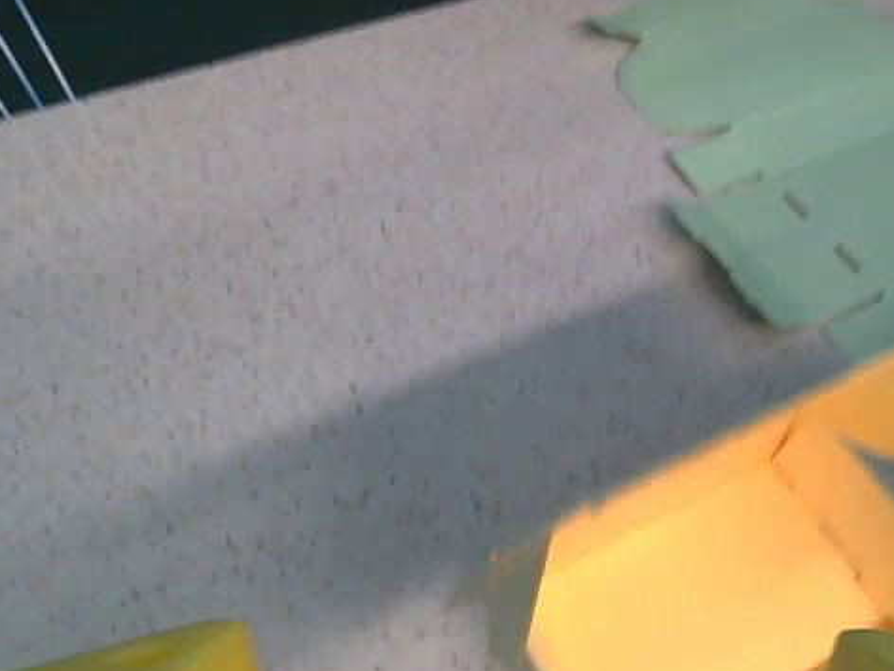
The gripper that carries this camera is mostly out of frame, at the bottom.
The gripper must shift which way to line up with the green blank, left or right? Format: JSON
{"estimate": "right"}

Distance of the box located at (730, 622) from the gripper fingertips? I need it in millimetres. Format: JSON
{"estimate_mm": 230}

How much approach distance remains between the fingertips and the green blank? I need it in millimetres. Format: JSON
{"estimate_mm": 398}

